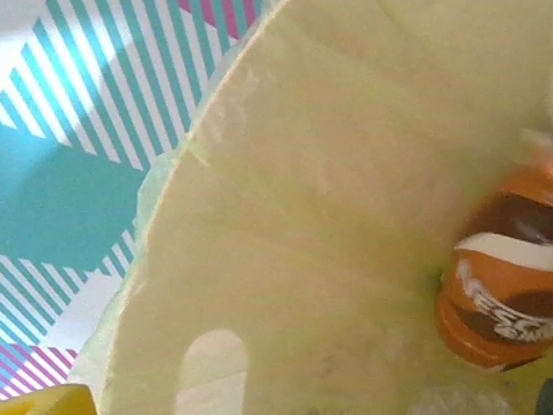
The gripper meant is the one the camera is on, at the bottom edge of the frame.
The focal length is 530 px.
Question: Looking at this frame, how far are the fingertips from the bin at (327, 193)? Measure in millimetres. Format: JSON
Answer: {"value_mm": 103}

